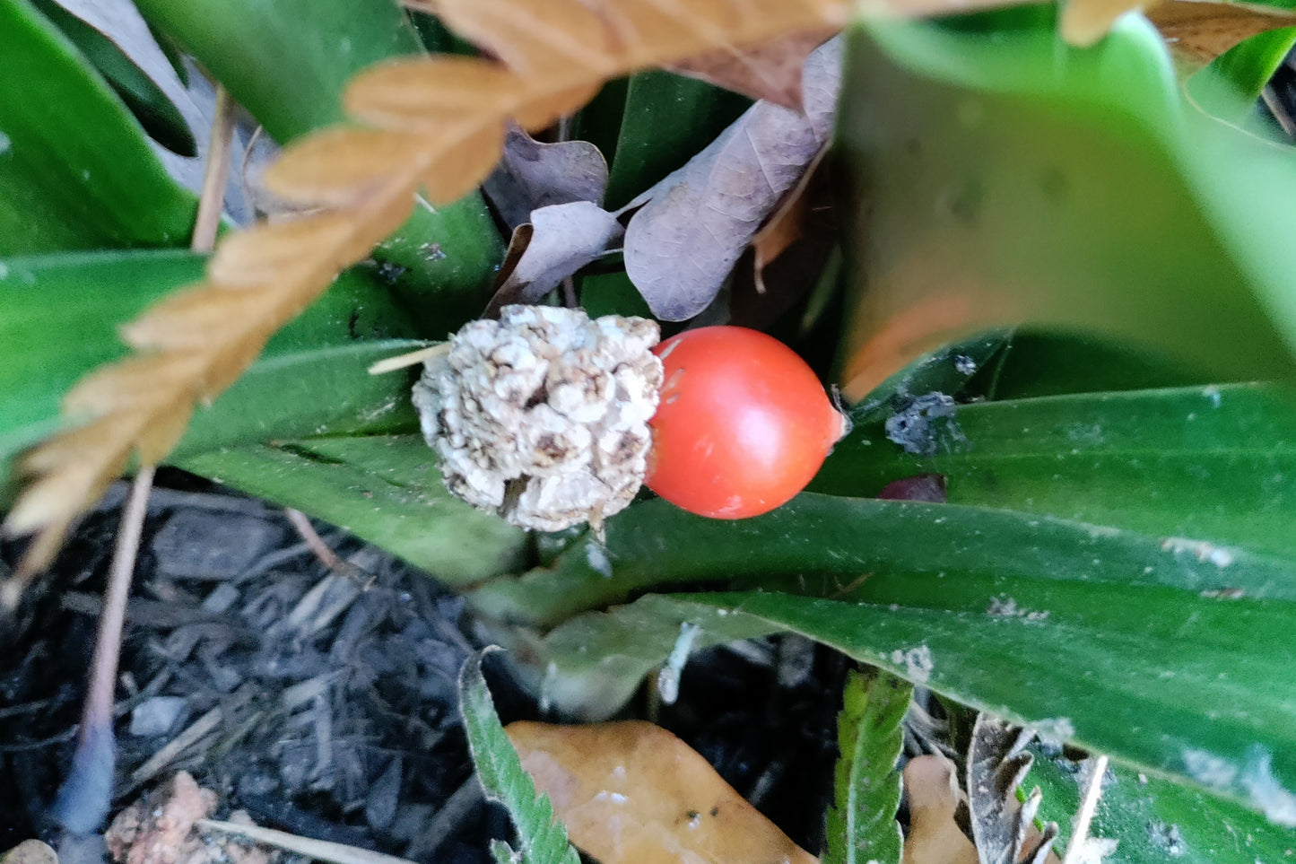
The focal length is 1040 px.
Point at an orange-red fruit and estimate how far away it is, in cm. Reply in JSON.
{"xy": [736, 423], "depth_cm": 7.7}
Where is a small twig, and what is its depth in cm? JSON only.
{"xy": [102, 681], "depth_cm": 9.6}
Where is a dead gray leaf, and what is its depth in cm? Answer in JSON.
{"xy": [726, 195], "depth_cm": 8.4}
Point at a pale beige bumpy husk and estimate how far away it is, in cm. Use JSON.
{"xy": [543, 413], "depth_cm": 7.4}
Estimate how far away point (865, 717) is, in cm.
9.6
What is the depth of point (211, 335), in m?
0.046
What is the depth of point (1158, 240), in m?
0.048
